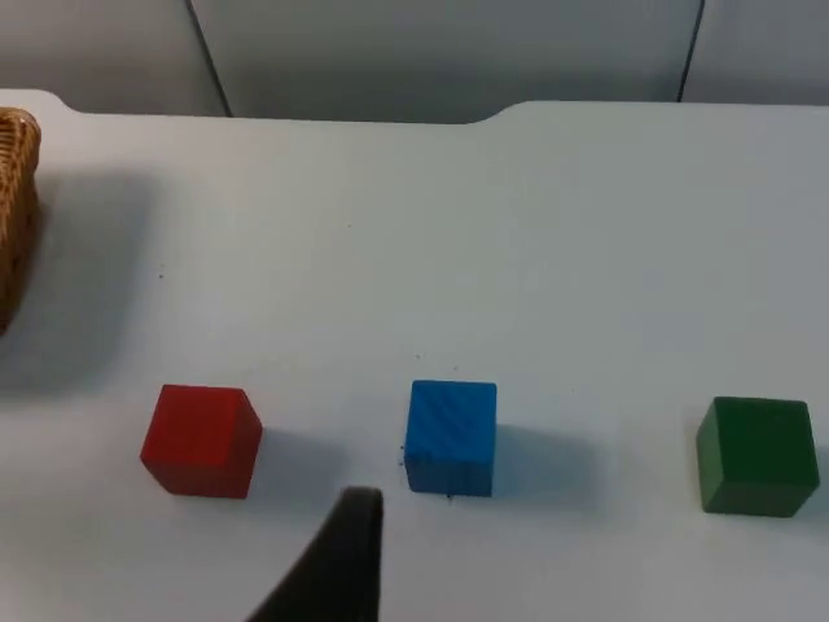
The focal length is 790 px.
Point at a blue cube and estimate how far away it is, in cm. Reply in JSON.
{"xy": [454, 437], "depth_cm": 43.4}
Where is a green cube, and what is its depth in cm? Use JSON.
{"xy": [759, 454], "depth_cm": 41.5}
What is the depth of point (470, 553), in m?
0.449
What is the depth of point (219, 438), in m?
0.447
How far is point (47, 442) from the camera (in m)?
0.513
